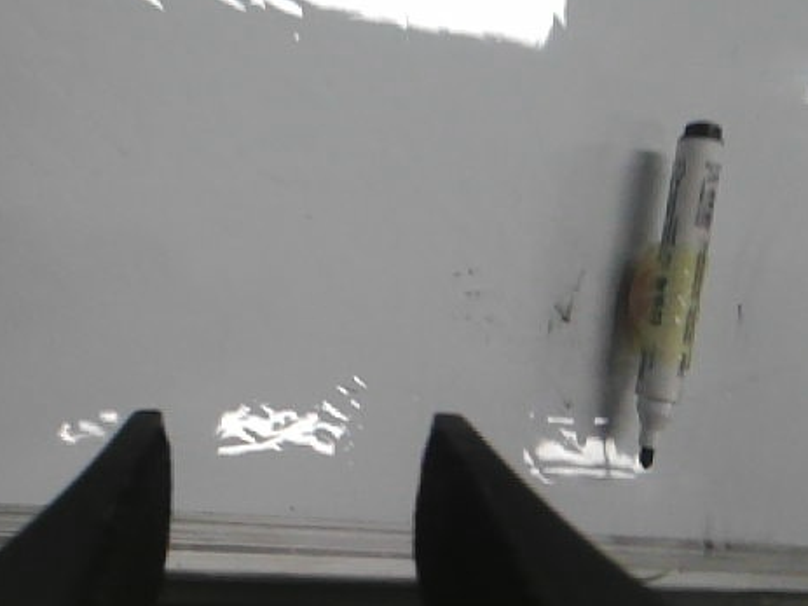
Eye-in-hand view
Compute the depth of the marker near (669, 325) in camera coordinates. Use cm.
31.0
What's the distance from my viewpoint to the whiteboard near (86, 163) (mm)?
275
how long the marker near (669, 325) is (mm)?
132
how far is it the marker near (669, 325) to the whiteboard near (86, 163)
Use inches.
8.3
